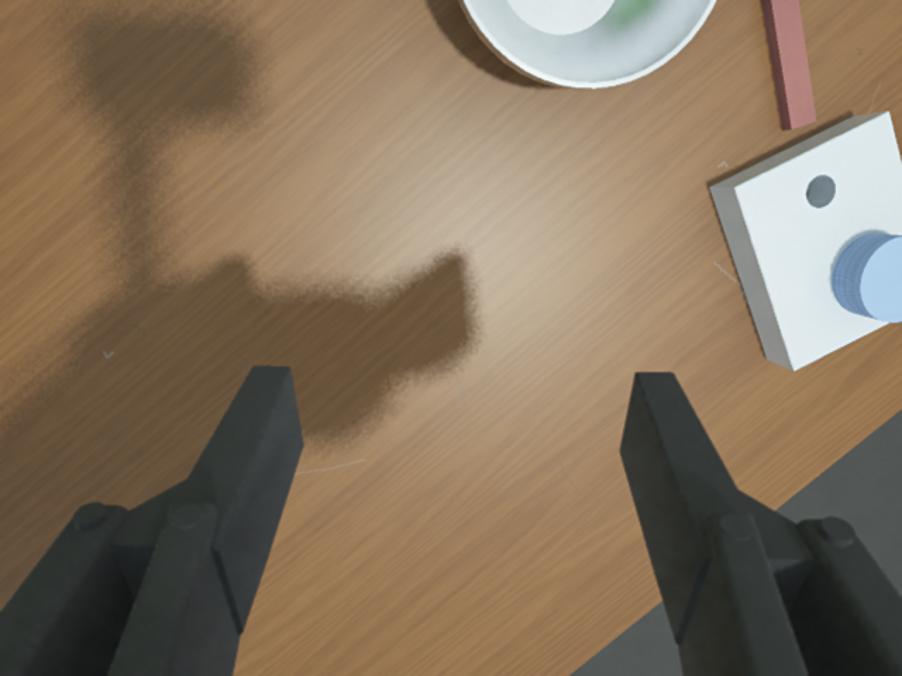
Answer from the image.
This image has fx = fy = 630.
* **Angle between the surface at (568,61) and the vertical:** 48 deg
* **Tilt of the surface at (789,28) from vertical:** 90 deg
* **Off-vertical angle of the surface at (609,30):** 56 deg
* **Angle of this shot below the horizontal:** 74 deg
